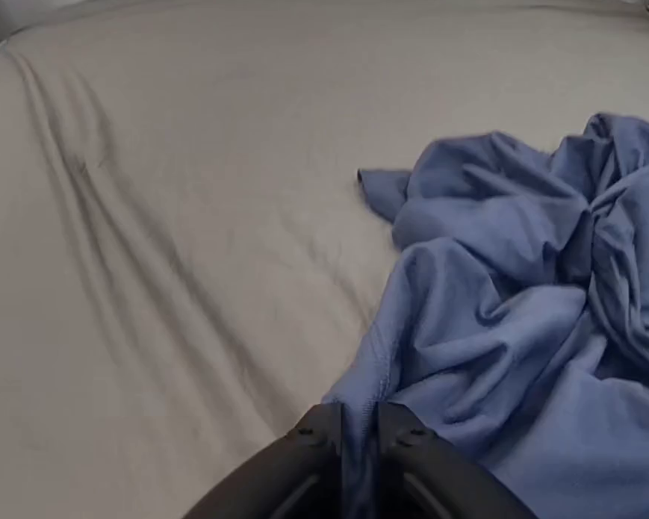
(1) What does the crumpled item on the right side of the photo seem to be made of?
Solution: It seems to be made of soft woven or knitted fabric.
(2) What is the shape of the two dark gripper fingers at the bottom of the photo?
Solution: They are angled, slanting inward from each side toward blunt, squared-off tips.
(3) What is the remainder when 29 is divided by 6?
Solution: The remainder is 5.
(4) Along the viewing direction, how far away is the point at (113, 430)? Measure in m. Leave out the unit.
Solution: 0.191
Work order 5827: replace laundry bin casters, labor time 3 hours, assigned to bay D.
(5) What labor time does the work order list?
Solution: 3 hours
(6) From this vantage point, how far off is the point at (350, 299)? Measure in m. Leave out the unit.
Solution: 0.245
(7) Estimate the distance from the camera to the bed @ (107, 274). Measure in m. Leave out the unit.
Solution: 0.263
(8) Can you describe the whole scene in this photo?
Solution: A black gripper reaches in from the bottom edge and pinches part of a crumpled blue cloth. The cloth is bunched up on the right, on top of a broad surface covered with a pale beige or grey sheet. The sheet has several long creases on the left.
